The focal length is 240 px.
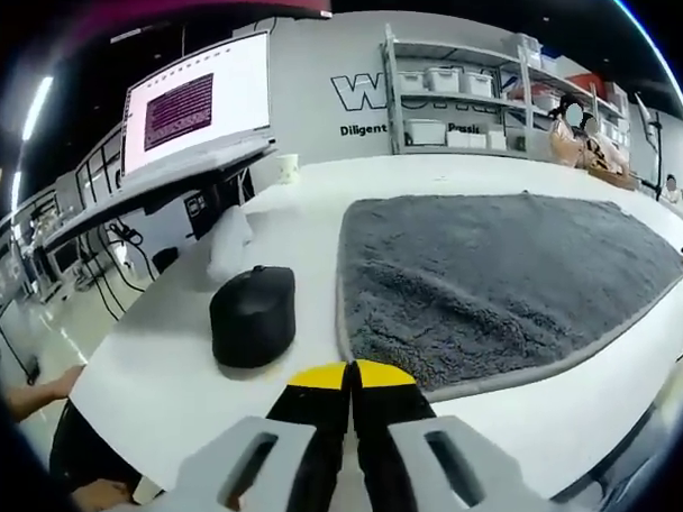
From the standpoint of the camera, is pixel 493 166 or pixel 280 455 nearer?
pixel 280 455

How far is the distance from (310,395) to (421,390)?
0.060 meters

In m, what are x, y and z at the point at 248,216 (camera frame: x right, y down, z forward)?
(-0.176, -0.076, 0.422)

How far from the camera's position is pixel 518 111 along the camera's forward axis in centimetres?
202.0

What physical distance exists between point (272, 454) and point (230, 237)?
0.765 feet

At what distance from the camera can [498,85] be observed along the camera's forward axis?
1.944 m

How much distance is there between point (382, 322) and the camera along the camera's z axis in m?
0.148

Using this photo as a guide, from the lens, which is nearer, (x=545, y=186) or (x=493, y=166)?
(x=545, y=186)

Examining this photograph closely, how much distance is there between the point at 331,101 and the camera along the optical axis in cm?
230.3

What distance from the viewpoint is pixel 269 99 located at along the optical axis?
1.041 feet

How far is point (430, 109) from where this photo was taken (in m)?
2.266

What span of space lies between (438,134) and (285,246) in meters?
2.442

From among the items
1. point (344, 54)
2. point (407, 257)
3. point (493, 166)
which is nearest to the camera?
point (407, 257)

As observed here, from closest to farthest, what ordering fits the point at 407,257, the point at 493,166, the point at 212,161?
the point at 212,161, the point at 407,257, the point at 493,166

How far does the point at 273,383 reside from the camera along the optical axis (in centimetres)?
12.0

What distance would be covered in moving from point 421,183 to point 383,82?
98.56 inches

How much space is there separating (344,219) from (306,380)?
0.252m

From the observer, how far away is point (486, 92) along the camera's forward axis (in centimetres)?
160.2

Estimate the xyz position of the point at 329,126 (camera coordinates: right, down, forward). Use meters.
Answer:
(-0.144, -1.494, 2.447)

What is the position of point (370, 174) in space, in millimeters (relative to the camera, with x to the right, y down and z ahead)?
(78, -224, 622)

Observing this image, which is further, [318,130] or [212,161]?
[318,130]

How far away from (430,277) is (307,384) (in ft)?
0.429

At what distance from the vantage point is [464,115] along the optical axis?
2245 millimetres
